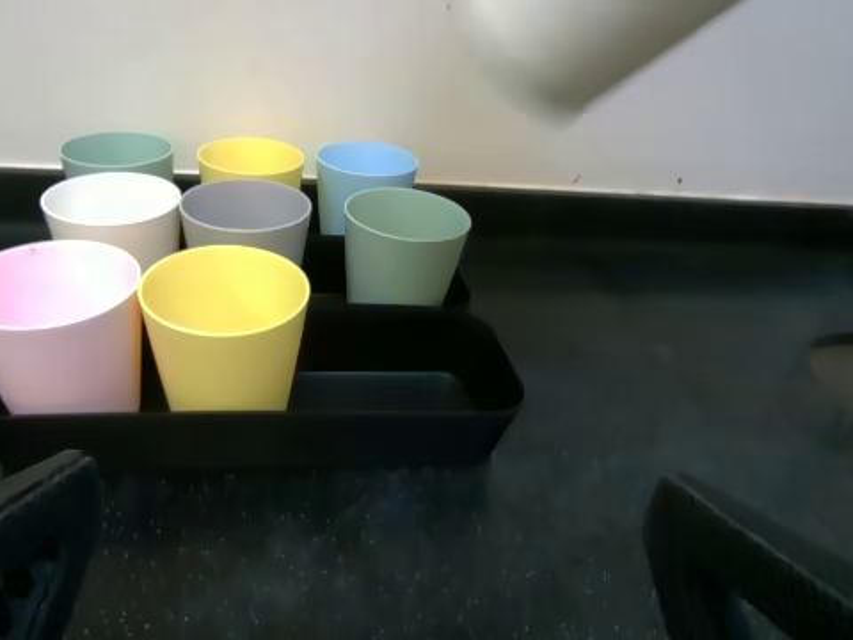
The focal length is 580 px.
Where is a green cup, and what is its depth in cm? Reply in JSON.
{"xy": [384, 246], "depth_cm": 31.5}
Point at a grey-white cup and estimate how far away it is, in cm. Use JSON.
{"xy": [239, 212], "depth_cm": 35.4}
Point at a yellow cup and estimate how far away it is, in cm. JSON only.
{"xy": [223, 292], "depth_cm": 28.7}
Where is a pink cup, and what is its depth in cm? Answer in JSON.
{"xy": [41, 301], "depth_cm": 26.6}
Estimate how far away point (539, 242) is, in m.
0.53
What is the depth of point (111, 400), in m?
0.26
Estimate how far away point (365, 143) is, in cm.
45.1
